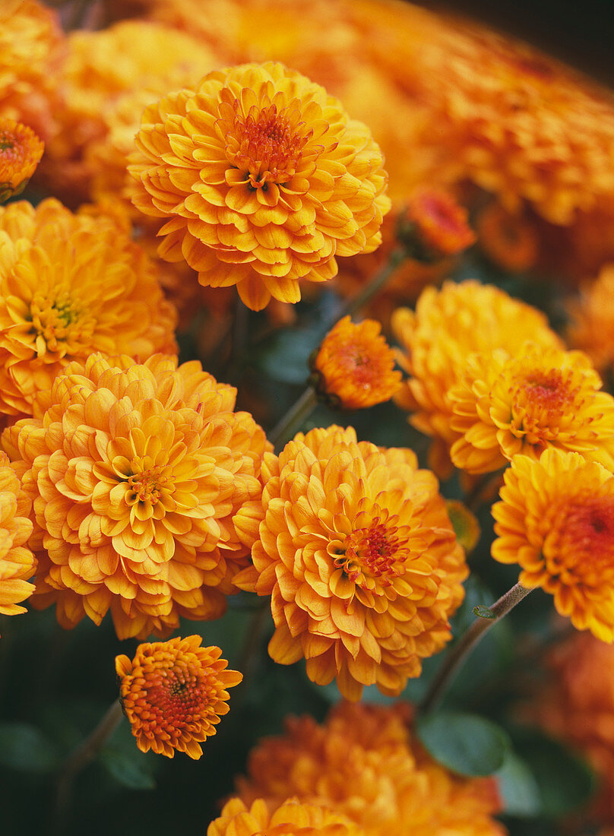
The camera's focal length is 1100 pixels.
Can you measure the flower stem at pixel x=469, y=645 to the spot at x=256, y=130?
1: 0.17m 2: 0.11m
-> 2
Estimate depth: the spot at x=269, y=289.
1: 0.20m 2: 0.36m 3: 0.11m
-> 1
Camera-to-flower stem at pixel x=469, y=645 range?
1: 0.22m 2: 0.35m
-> 1
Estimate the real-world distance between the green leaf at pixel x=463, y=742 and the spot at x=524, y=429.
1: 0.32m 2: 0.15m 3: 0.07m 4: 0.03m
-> 3
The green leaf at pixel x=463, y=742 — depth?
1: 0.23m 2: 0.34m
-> 1
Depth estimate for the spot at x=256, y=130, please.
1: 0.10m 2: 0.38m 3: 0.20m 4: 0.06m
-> 3
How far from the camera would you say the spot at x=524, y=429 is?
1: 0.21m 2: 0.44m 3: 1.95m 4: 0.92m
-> 1
